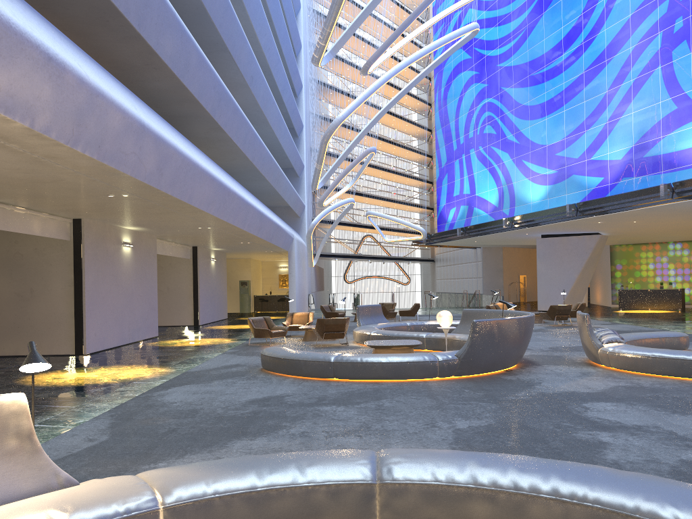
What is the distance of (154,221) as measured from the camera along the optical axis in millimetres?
16196

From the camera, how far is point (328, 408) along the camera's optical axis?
25.8 ft

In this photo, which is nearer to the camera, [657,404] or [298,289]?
[657,404]

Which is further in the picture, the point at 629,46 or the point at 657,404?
the point at 629,46

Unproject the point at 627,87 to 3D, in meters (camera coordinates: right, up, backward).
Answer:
(11.04, 7.55, -23.49)

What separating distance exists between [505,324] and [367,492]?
6.99 metres

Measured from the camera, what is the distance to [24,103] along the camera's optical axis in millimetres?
6456

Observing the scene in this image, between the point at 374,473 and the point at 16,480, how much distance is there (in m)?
2.17

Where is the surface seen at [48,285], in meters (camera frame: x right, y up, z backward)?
(-7.50, -0.14, -15.08)

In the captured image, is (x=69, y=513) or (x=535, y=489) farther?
(x=535, y=489)

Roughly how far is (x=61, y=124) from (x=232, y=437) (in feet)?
14.1

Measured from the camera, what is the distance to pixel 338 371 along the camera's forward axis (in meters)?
10.0

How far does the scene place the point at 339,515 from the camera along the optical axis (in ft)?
12.6

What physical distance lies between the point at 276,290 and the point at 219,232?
908 inches

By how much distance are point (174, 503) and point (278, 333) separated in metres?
13.0

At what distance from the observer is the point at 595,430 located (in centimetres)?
641

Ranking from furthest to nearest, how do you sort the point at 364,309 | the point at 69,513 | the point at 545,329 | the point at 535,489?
the point at 545,329
the point at 364,309
the point at 535,489
the point at 69,513

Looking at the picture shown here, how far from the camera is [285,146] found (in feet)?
99.8

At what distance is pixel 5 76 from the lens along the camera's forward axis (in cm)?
600

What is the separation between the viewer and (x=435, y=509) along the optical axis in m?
3.80

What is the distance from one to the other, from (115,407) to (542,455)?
5670 mm

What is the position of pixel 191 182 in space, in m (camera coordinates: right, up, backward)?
(-3.25, 2.04, -12.59)

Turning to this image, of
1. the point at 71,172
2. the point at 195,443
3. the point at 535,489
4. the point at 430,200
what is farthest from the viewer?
the point at 430,200
